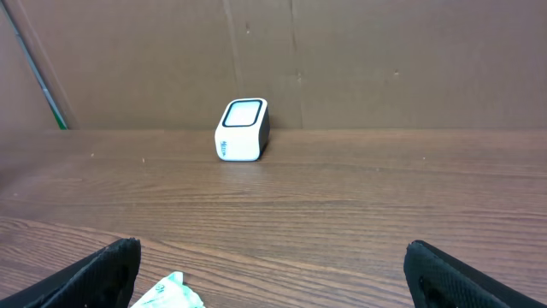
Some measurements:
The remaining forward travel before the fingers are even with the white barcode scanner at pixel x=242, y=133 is 42 cm.
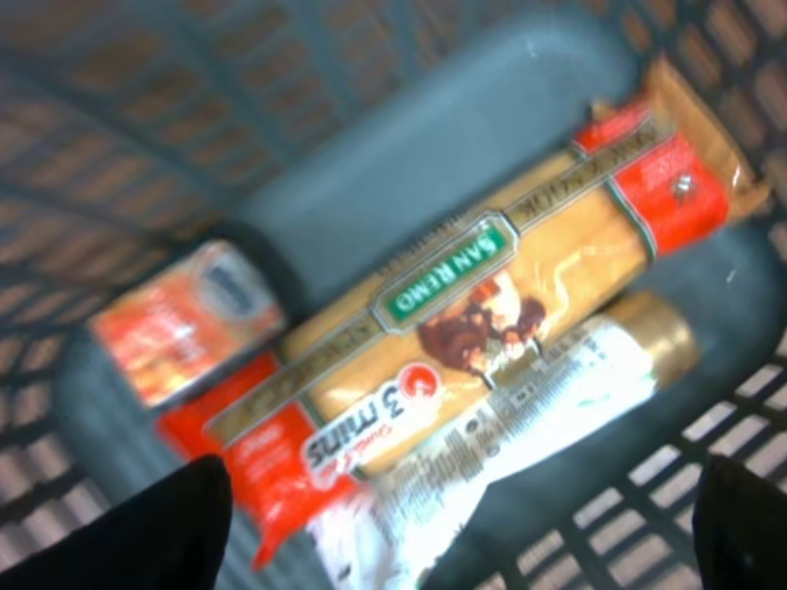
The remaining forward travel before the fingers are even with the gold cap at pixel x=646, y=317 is 16 cm.
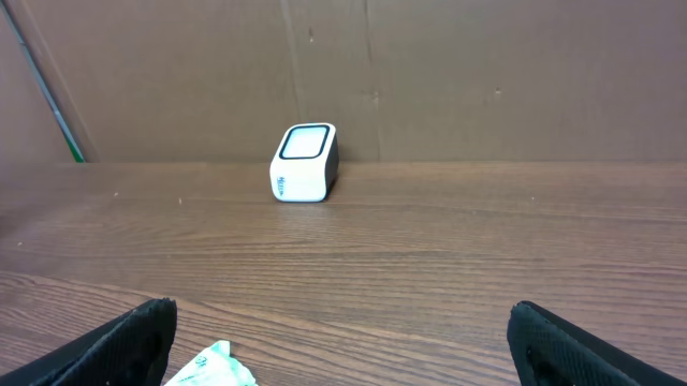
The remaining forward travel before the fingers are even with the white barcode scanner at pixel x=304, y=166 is 42 cm.
